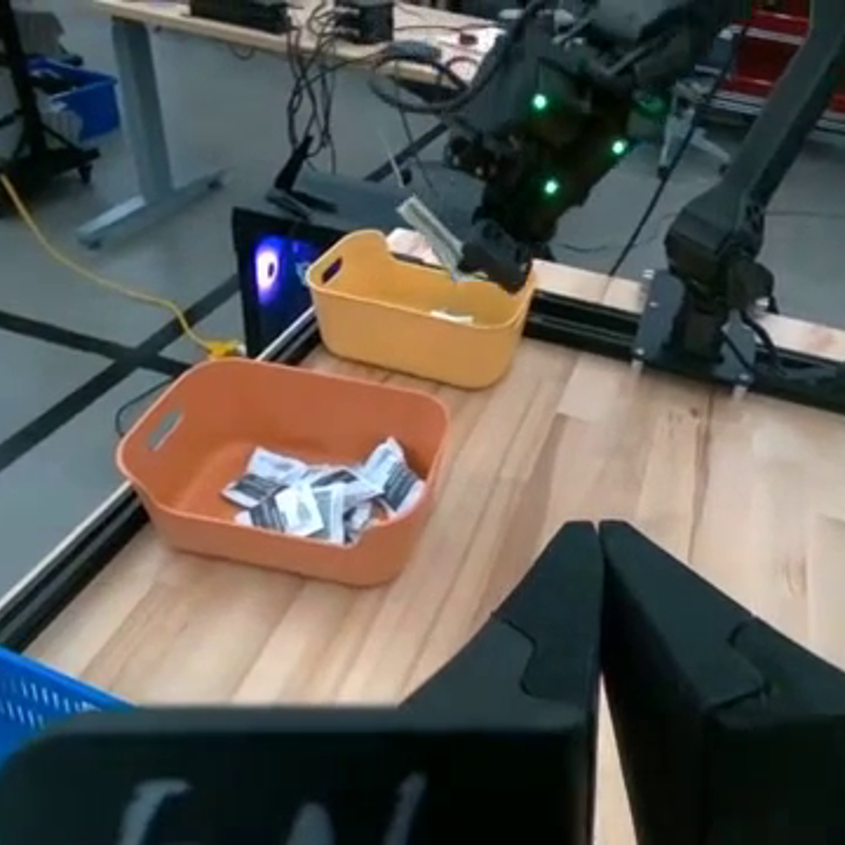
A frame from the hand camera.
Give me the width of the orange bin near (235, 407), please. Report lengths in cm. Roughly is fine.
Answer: 21 cm
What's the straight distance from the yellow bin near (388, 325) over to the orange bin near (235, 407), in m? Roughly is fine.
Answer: 0.16 m
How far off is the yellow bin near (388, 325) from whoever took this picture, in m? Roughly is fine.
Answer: 0.69 m
